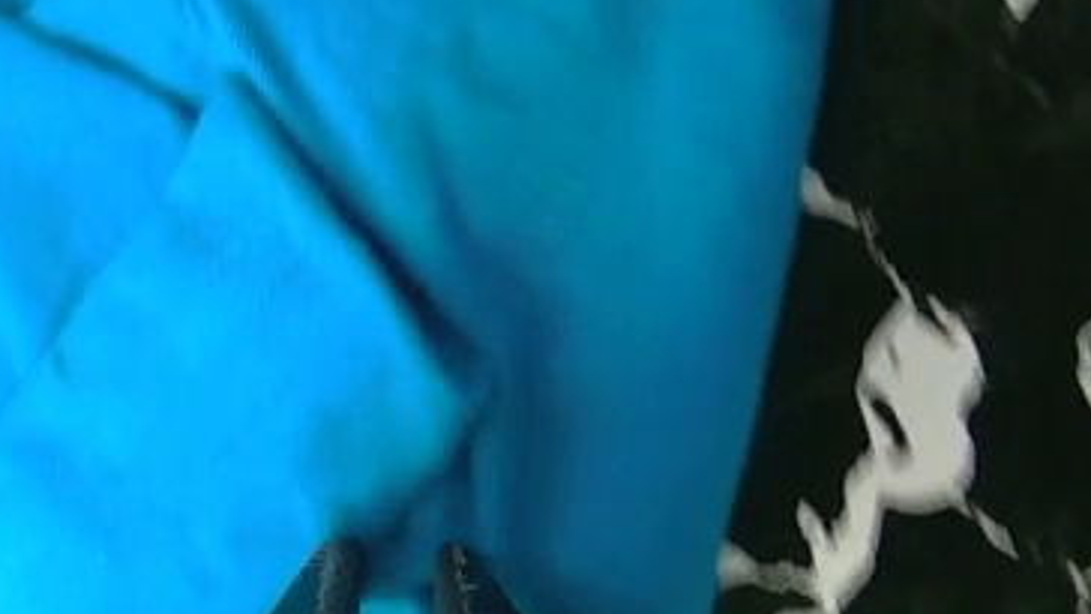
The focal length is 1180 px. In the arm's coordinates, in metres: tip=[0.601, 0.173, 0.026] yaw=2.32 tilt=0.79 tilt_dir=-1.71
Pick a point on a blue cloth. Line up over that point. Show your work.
Blue cloth: pixel (199, 205)
Spot straight below the gripper: (393, 572)
Offset right in the picture ≈ -0.026 m
Offset up in the picture ≈ 0.046 m
Picture right, in the arm's axes = (cos(yaw), sin(yaw)) = (cos(2.32), sin(2.32)) = (-0.681, 0.732)
Picture up, in the arm's axes = (-sin(yaw), cos(yaw)) = (-0.732, -0.681)
Move = offset right * picture right + offset up * picture up = -0.026 * (-0.681, 0.732) + 0.046 * (-0.732, -0.681) = (-0.016, -0.050) m
Target = tip + move = (0.601, 0.173) + (-0.016, -0.050) = (0.585, 0.123) m
Length of the move = sqrt((-0.016)^2 + (-0.050)^2) = 0.052 m
Lined up to begin with (within 0.02 m)? 0.052 >= 0.02, so no
